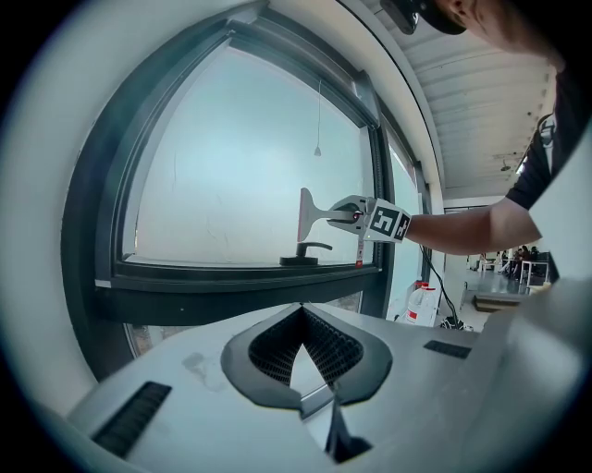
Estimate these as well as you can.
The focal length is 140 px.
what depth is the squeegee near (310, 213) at 14.7 inches
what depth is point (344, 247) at 20.7 inches
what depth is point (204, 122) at 9.7 inches
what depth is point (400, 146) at 48.2 inches
